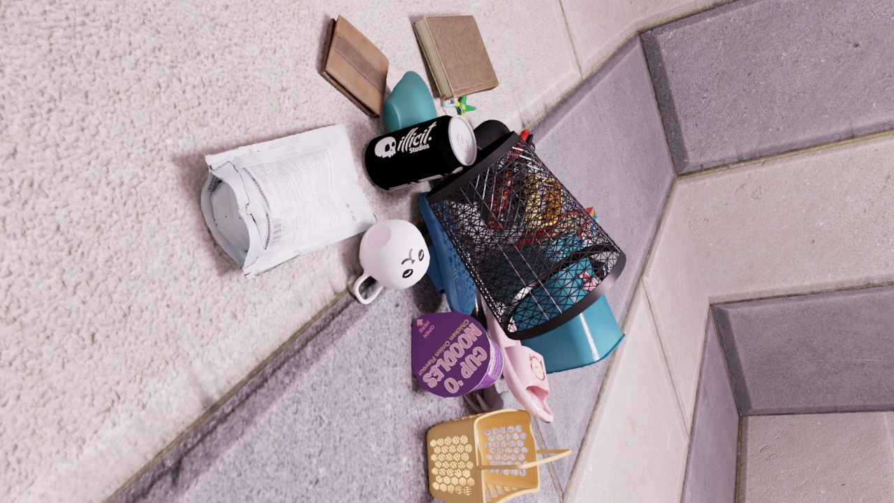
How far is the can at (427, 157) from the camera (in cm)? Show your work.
Edge pixels: (366, 170), (475, 136)
Real span across the line of sight ≈ 16.1 cm
Apparent span = √((475 - 366)² + (170 - 136)²) = 114 px
Focal length ≈ 640 px
Distance = focal length · real span / apparent span = 640 · 16.1 / 114 = 90.4 cm
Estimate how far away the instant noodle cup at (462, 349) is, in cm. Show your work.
Edge pixels: (411, 355), (502, 356)
Real span across the line of sight ≈ 13.7 cm
Apparent span = √((502 - 411)² + (356 - 355)²) = 91 px
Distance = focal length · real span / apparent span = 640 · 13.7 / 91 = 96.4 cm
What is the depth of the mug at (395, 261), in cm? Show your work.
Edge pixels: (373, 225), (372, 301)
Real span across the line of sight ≈ 10.1 cm
Apparent span = √((373 - 372)² + (301 - 225)²) = 76 px
Distance = focal length · real span / apparent span = 640 · 10.1 / 76 = 85.1 cm
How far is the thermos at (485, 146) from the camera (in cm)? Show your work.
Edge pixels: (495, 120), (431, 204)
Real span across the line of sight ≈ 18.5 cm
Apparent span = √((495 - 431)² + (204 - 120)²) = 106 px
Distance = focal length · real span / apparent span = 640 · 18.5 / 106 = 111.7 cm
